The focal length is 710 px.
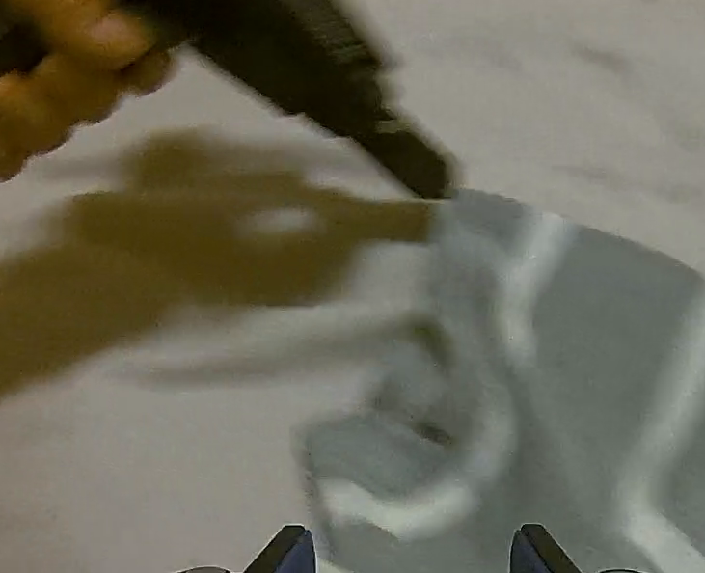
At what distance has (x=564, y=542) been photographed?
174 mm

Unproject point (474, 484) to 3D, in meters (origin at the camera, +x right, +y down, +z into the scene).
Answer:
(0.033, 0.054, 0.189)

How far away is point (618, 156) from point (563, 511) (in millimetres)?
152

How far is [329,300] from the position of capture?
0.248m

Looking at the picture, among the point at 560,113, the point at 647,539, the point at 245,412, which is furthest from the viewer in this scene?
the point at 560,113

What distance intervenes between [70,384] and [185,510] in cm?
7.5

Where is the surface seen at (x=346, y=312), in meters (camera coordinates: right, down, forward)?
(-0.002, 0.009, 0.243)

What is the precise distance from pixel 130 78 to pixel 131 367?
10.0cm

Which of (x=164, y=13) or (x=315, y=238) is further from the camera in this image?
(x=315, y=238)

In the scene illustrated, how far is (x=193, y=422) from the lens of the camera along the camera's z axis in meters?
0.221

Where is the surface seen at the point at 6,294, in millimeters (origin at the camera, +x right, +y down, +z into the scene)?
(-149, 0, 283)

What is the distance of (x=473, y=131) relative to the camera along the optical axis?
292 mm

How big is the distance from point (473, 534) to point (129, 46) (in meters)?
0.163

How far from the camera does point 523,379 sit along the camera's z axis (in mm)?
211

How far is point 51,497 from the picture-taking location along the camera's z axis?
0.211 metres

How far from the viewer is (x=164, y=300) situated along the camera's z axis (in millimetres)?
262

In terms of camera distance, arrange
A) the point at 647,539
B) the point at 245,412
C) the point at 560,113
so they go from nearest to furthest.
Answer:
the point at 647,539 < the point at 245,412 < the point at 560,113

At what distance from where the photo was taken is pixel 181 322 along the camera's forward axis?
0.829 ft

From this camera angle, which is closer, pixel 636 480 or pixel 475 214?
pixel 636 480

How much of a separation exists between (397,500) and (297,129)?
0.183 metres

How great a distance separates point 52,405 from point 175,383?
0.048 meters

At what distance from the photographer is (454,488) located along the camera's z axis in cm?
18.9

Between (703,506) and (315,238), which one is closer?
(703,506)
